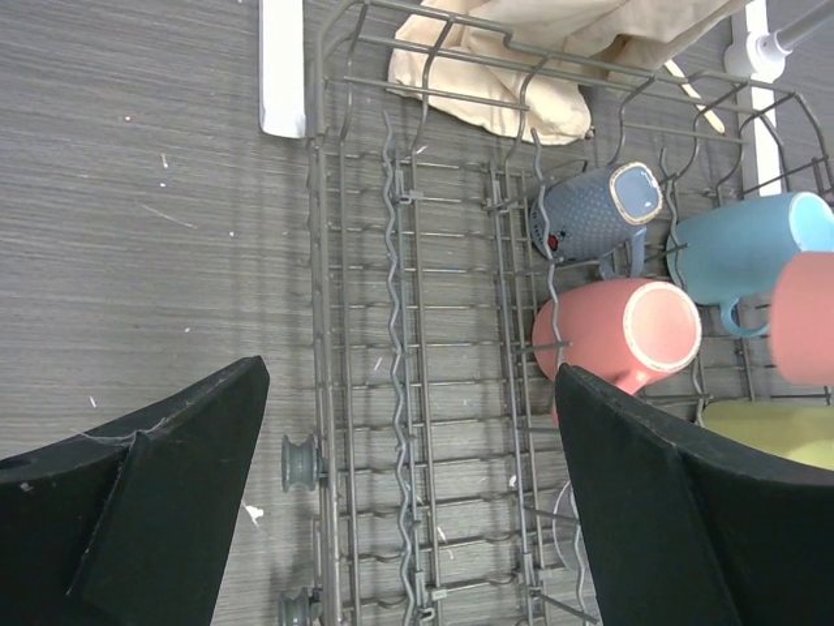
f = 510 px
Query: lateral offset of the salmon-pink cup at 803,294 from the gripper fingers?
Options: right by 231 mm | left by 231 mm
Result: right by 231 mm
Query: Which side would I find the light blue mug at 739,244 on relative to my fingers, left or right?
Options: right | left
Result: right
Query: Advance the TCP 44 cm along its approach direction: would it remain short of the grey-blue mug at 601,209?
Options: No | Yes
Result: No
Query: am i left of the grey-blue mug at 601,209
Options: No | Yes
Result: Yes
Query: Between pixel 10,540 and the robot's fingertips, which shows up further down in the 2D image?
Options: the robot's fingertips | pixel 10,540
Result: pixel 10,540
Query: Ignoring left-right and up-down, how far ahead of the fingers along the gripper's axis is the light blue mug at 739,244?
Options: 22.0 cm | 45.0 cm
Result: 22.0 cm
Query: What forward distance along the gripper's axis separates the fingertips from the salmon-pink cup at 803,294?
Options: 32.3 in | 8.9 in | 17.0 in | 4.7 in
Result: 4.7 in
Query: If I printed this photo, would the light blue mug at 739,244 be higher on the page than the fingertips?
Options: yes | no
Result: yes
